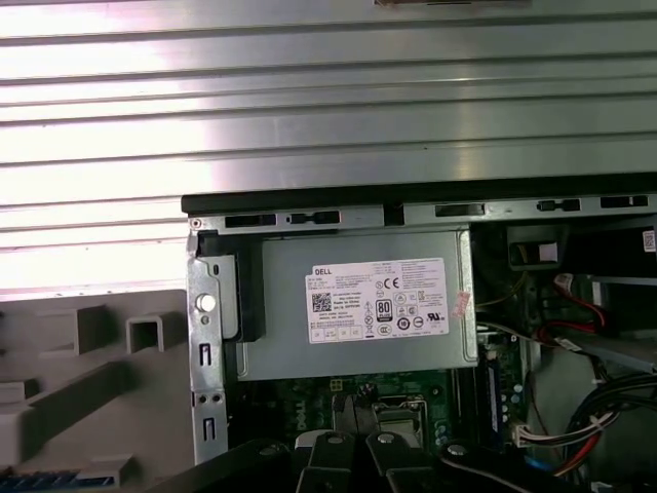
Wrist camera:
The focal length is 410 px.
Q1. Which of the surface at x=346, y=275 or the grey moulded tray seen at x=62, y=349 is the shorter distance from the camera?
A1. The surface at x=346, y=275.

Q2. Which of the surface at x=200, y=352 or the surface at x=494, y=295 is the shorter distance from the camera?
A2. The surface at x=200, y=352.

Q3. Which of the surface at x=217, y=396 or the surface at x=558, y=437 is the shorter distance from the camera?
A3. The surface at x=217, y=396.

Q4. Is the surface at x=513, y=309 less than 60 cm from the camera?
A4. Yes.

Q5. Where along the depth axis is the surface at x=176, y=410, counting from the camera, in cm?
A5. 36.9 cm.

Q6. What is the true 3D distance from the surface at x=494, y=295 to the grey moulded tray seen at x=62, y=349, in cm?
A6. 38.2 cm.

